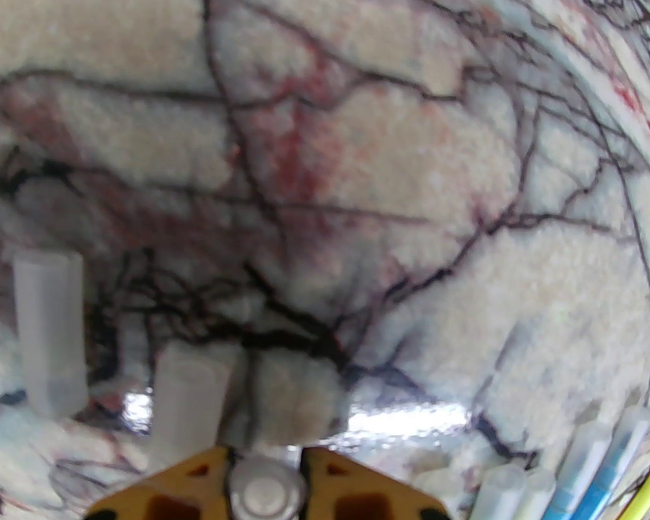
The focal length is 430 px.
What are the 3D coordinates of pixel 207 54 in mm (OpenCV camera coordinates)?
(-23, -41, 75)

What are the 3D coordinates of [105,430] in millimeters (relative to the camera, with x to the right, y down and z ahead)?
(-54, 43, 90)

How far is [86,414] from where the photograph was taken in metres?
0.088

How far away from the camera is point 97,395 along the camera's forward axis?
8.8 centimetres

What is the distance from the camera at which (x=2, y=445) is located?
86 millimetres

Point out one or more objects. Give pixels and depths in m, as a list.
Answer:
- pale translucent pen cap [268,496]: 0.065 m

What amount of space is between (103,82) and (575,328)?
0.139 meters

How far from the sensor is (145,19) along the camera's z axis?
2.79 inches

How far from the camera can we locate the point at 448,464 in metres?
0.112

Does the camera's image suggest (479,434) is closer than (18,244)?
No

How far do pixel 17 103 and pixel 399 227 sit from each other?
89mm

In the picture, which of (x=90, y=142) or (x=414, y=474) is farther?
(x=414, y=474)

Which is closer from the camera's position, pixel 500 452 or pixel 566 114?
pixel 566 114

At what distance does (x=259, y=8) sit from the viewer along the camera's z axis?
7.5 cm

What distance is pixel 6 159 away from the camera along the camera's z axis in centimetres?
7.1

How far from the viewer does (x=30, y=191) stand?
0.074 meters

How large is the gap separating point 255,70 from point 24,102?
0.051 m

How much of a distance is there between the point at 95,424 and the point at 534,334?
4.68 inches
